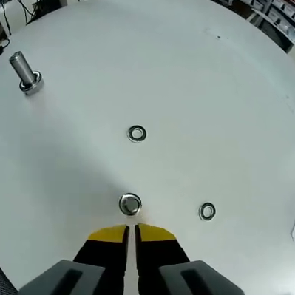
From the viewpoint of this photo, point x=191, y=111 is 0.187 m away.
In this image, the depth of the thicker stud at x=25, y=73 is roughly 0.139 m.
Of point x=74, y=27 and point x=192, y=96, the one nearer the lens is point x=192, y=96.
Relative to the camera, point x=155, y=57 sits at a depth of 0.219 m.
